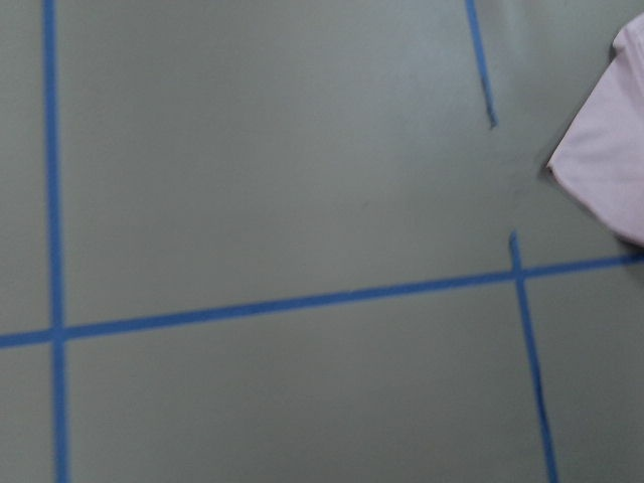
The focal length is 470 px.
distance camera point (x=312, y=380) 0.394 metres
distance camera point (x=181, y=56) 0.414 metres
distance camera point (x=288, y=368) 0.392 metres
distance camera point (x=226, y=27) 0.427 metres
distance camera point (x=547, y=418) 0.434 metres
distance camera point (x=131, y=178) 0.388 metres
